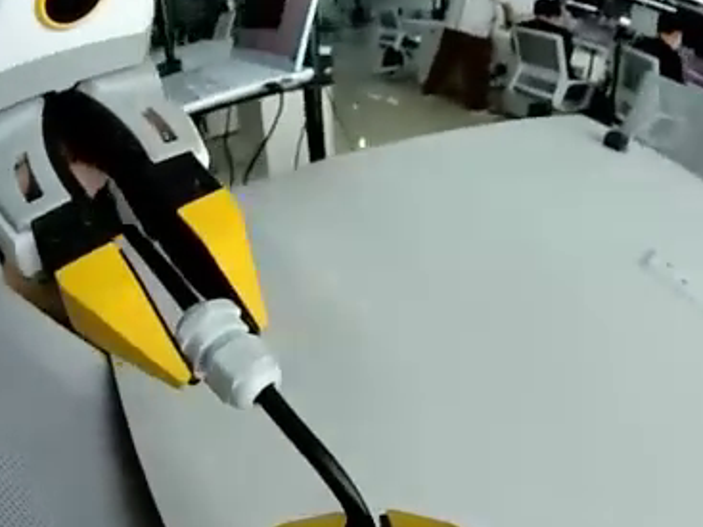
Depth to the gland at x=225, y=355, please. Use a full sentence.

From the viewpoint of this photo, the gland at x=225, y=355 is 10.6 centimetres away.

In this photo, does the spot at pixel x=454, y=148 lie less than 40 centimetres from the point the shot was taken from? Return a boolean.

False

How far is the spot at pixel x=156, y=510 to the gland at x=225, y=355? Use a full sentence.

The distance separating the spot at pixel x=156, y=510 and the gland at x=225, y=355 is roughly 22.0 centimetres.

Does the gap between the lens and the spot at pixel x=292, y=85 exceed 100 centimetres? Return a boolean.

False

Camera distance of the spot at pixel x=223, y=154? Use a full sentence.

In this image, the depth of the spot at pixel x=223, y=154 is roughly 239.8 centimetres.

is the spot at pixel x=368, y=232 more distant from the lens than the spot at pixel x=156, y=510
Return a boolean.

True

